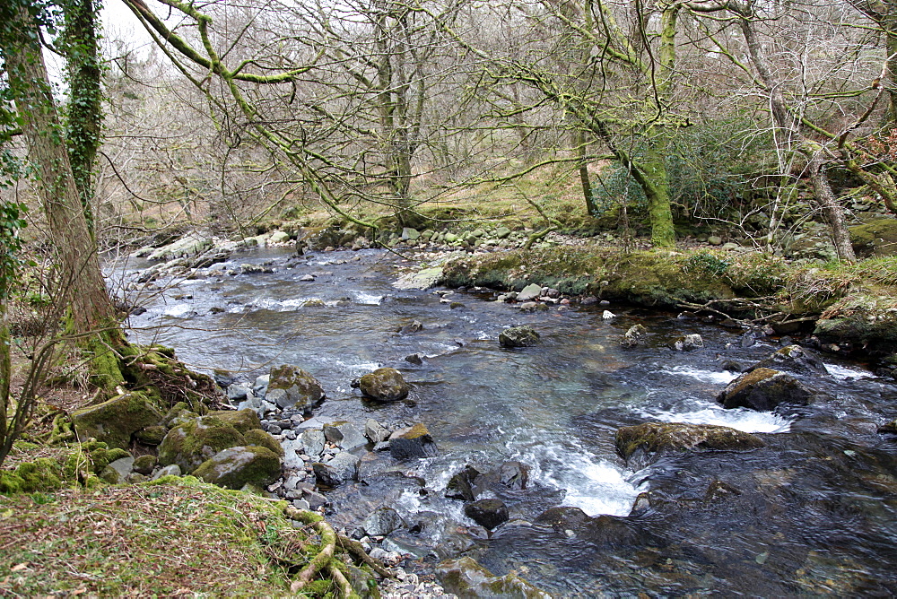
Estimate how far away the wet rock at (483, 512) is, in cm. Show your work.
Opposite edges: (465, 513), (508, 513)
Real size: about 36.5 cm
Size in pixels = 508 - 465 = 43 px
Focal length: about 530 px
Depth = focal length * real size / size in pixels = 530 * 36.5 / 43 = 449.9 cm
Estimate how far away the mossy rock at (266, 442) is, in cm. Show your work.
Opposite edges: (243, 434), (284, 451)
Real size: about 43.5 cm
Size in pixels = sqrt((284 - 243)^2 + (451 - 434)^2) = 44 px
Depth = focal length * real size / size in pixels = 530 * 43.5 / 44 = 524.0 cm
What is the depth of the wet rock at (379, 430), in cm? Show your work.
Opposite edges: (365, 423), (386, 440)
Real size: about 30.6 cm
Size in pixels = sqrt((386 - 365)^2 + (440 - 423)^2) = 27 px
Depth = focal length * real size / size in pixels = 530 * 30.6 / 27 = 600.7 cm
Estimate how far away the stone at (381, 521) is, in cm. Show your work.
Opposite edges: (364, 530), (398, 514)
Real size: about 31.1 cm
Size in pixels = sqrt((398 - 364)^2 + (530 - 514)^2) = 38 px
Depth = focal length * real size / size in pixels = 530 * 31.1 / 38 = 433.8 cm
